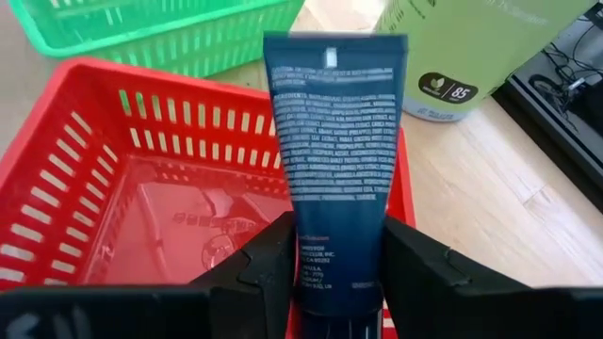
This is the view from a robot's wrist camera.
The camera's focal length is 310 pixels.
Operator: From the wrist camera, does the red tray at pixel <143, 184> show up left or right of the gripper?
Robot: Left
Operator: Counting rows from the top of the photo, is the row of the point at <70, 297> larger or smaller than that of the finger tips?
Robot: Larger
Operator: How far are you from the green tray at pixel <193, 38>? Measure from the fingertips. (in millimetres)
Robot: About 120 mm
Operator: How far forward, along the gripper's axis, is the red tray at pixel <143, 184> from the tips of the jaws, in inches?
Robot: About 1.9 in
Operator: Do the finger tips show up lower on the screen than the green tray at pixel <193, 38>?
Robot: Yes
